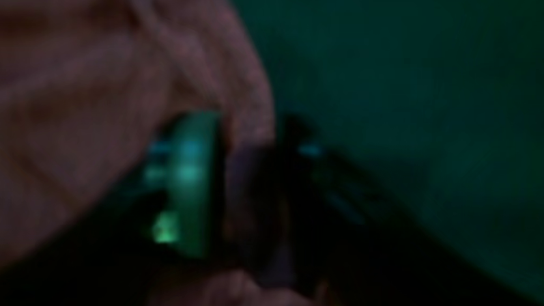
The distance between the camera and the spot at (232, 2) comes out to 13.5 centimeters.
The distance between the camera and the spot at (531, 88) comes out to 14.7 centimeters.
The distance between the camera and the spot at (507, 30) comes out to 14.5 centimeters.
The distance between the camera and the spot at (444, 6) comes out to 14.2 centimeters.
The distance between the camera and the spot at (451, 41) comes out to 14.3 centimeters.
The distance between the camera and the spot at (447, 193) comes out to 14.6 centimeters.
